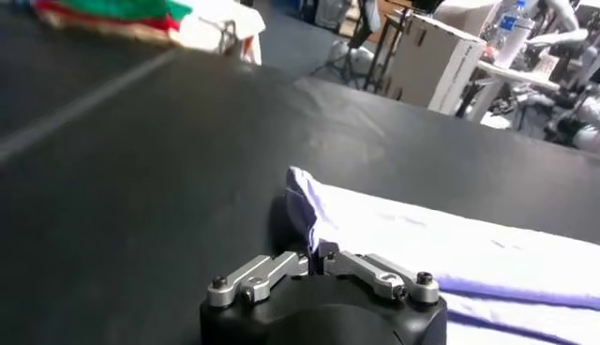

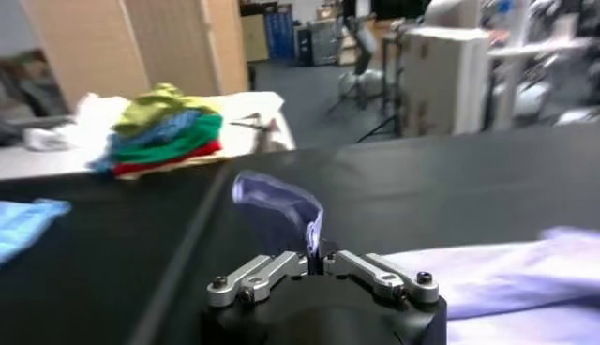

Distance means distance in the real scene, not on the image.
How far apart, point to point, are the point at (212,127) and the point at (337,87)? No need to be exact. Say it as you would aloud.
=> One hundred forty-seven inches
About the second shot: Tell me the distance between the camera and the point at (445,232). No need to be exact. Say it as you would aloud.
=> Fifteen inches
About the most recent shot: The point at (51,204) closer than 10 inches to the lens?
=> No
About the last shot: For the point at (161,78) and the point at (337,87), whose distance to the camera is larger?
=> The point at (337,87)
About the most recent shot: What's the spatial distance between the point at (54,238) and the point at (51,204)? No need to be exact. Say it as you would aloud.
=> Four inches
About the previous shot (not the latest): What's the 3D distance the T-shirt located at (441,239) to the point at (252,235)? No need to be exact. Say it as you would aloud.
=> Seven inches
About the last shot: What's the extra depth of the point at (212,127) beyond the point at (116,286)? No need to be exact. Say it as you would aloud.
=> Sixteen inches
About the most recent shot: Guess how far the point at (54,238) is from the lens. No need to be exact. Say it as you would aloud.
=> Nineteen inches
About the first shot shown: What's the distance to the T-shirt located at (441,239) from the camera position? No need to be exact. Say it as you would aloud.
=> Eleven inches
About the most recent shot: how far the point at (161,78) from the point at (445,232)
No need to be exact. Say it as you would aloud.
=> Eighty-three inches
